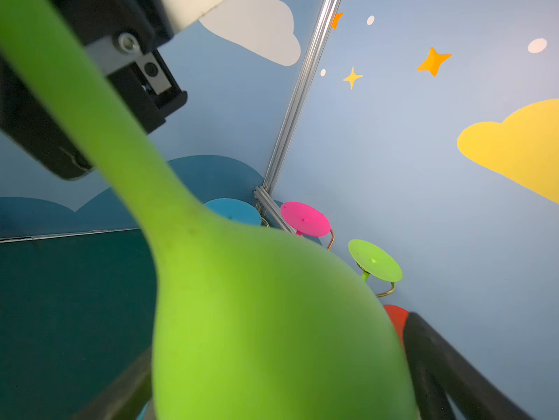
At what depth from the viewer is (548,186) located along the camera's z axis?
34.7cm

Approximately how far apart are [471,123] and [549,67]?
0.118 m

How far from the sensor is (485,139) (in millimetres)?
401

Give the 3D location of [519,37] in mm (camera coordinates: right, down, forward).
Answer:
(402, -269, 352)

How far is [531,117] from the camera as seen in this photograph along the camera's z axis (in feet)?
1.156

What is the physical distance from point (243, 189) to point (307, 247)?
2.658 ft

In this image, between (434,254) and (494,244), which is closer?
(494,244)

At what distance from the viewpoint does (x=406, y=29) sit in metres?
0.489

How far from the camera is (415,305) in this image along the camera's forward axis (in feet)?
1.732

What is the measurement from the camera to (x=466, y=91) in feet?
1.364

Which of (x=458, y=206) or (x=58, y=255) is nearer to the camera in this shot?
(x=458, y=206)

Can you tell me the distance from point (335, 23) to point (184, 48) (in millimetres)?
419

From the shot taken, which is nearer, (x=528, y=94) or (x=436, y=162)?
(x=528, y=94)

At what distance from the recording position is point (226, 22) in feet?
1.821

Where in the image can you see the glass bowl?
(264, 327)

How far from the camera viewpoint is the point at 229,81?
635 mm

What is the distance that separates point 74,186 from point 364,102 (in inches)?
29.62

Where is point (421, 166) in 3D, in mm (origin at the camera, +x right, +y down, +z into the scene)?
(310, -90, 491)
